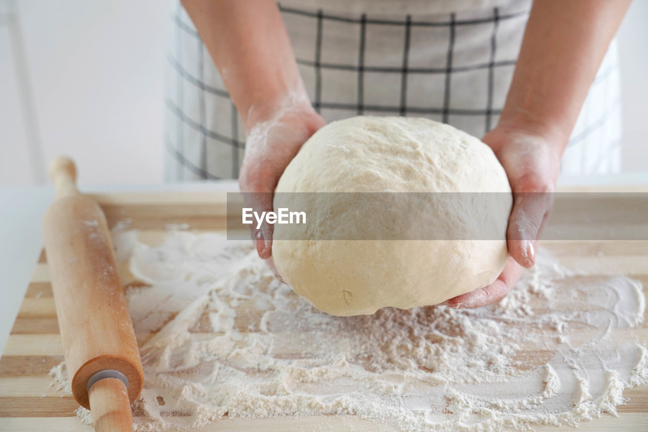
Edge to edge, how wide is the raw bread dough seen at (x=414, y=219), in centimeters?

20

